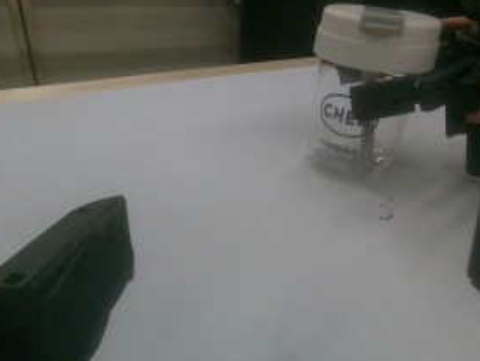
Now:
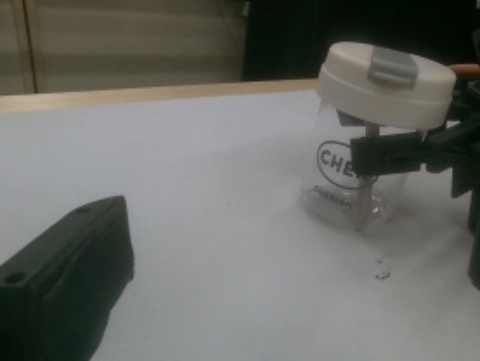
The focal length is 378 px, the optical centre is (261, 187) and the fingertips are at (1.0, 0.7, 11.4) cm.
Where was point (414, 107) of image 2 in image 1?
[404, 52]
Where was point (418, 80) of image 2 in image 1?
[405, 27]
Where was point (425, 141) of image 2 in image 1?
[418, 86]
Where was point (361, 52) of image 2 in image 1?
[353, 9]
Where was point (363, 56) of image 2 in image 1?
[354, 12]
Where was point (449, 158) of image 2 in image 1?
[440, 95]
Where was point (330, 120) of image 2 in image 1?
[330, 76]
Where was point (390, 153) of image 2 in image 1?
[386, 95]
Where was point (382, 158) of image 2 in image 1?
[379, 101]
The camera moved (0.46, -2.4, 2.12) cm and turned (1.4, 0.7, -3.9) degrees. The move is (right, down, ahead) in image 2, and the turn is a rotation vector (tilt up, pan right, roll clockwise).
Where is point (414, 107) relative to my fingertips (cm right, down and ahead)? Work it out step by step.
Match in image 1: (404, 52)
Lens distortion: small
Corrected for the turn = (404, 52) rotated by (-1.4, -0.7, 3.9) degrees = (406, 73)
Shift in y = 73 - 107 = -34 px
Pixels from centre = 73 - 187 = -114 px
Depth = (focal length × move down - pixels from centre × move ahead) / shift = (378 × (-2.4) - (-114) × 2.12) / (-34) = (-907.2 - (-241.68)) / (-34) = -665.52 / (-34) = 19.6 cm
Right of the camera = (x - centre x) × depth / focal length = (414 - 261) × 19.6 / 378 = 7.9 cm
Down from the camera = (y - centre y) × depth / focal length = (107 - 187) × 19.6 / 378 = -4.1 cm
Offset = (right, down, depth) - fingertips = (7.9, -4.1, 19.6) - (1.0, 0.7, 11.4) = (6.9, -4.8, 8.2) cm
Would closing now pinch that exact spot? no
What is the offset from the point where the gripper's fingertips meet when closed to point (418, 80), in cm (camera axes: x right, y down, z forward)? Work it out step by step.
Match in image 1: (405, 27)
Lens distortion: small
Corrected for the turn = (405, 27) rotated by (-1.4, -0.7, 3.9) degrees = (408, 48)
Shift in y = 48 - 80 = -32 px
Pixels from centre = 48 - 187 = -139 px
Depth = (focal length × move down - pixels from centre × move ahead) / shift = (378 × (-2.4) - (-139) × 2.12) / (-32) = (-907.2 - (-294.68)) / (-32) = -612.52 / (-32) = 19.1 cm
Right of the camera = (x - centre x) × depth / focal length = (418 - 261) × 19.1 / 378 = 7.9 cm
Down from the camera = (y - centre y) × depth / focal length = (80 - 187) × 19.1 / 378 = -5.4 cm
Offset = (right, down, depth) - fingertips = (7.9, -5.4, 19.1) - (1.0, 0.7, 11.4) = (6.9, -6.1, 7.7) cm
Would closing now pinch that exact spot? no
